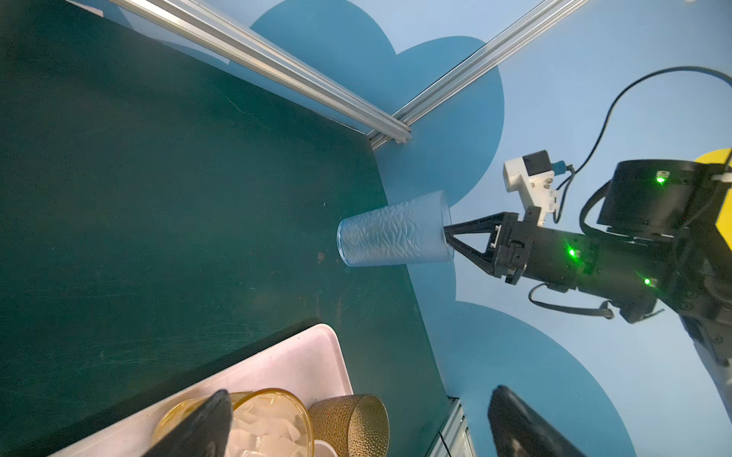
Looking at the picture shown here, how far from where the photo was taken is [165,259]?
0.268 meters

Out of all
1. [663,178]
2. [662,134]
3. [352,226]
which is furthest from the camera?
[662,134]

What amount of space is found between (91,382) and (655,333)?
31.26 inches

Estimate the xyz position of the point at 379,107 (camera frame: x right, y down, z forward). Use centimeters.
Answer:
(4.4, -31.2, 62.2)

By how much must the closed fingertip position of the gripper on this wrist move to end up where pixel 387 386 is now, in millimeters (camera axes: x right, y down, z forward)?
(50, 203, 393)

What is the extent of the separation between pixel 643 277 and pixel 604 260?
28 millimetres

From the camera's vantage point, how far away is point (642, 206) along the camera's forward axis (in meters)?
0.226

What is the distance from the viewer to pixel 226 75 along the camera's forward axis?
38.2 centimetres

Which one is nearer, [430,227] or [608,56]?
[430,227]

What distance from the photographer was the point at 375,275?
0.549 meters

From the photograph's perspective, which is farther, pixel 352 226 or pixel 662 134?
pixel 662 134

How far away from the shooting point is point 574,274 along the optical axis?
25.4 cm

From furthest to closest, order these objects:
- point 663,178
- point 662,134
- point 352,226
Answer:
1. point 662,134
2. point 352,226
3. point 663,178

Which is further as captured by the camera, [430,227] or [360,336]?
[360,336]

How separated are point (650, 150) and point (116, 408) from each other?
811mm

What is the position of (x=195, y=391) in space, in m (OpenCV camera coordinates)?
(-0.166, 0.138, 0.256)

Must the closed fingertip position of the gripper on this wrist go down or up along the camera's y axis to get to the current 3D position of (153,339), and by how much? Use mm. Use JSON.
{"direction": "down", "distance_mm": 34}

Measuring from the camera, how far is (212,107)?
0.353 m

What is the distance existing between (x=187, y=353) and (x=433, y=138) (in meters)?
0.649

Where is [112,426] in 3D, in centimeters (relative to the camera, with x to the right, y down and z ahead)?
(-20.4, 13.9, 20.8)

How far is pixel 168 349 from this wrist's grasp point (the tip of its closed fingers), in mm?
251

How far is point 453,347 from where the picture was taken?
2.214 ft

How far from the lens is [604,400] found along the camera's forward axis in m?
0.508

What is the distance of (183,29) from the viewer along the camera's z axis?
28.1 centimetres

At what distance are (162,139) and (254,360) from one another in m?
0.265

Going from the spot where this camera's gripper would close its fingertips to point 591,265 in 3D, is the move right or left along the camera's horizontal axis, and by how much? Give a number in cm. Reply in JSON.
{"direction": "right", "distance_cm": 22.4}

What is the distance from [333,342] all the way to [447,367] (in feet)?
1.402
